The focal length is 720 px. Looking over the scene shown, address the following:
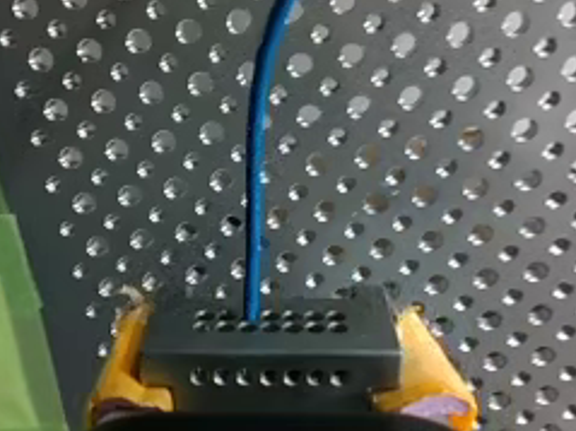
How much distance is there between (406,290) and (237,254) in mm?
74

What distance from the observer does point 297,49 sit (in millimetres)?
280

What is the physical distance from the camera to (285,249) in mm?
307

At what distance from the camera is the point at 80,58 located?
285mm

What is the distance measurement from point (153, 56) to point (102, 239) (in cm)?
8.2

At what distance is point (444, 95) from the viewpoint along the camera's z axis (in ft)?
0.930

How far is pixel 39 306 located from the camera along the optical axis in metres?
0.321

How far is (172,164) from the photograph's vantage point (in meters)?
0.298

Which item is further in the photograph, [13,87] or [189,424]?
[13,87]

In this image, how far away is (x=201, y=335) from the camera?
0.117 meters

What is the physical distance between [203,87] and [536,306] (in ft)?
0.549

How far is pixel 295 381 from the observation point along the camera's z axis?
115 mm

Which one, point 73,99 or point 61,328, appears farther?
point 61,328

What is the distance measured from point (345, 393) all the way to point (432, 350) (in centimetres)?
1.8

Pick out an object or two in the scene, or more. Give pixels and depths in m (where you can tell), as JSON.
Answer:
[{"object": "black connector block", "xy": [263, 350], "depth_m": 0.113}, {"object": "blue cable", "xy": [256, 172]}]

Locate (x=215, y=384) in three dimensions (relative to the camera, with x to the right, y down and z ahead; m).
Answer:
(-0.012, 0.027, 0.115)

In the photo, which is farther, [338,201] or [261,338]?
[338,201]

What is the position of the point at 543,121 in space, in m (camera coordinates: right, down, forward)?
(0.098, -0.036, 0.285)
